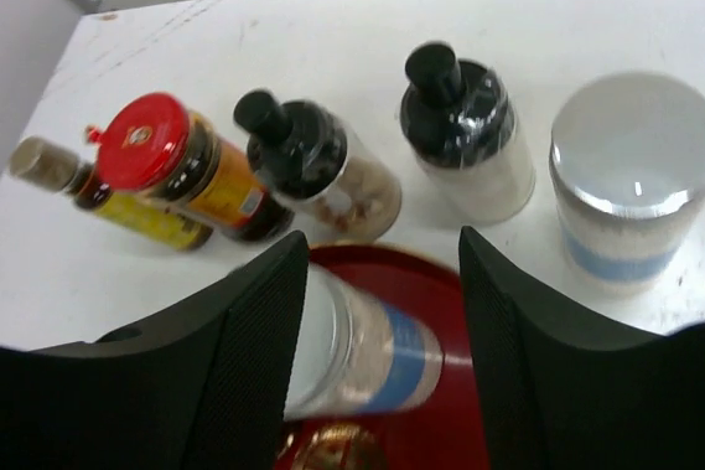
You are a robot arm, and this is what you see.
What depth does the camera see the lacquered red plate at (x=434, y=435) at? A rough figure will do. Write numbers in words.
Twenty-nine centimetres.
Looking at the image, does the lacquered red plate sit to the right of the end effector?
Yes.
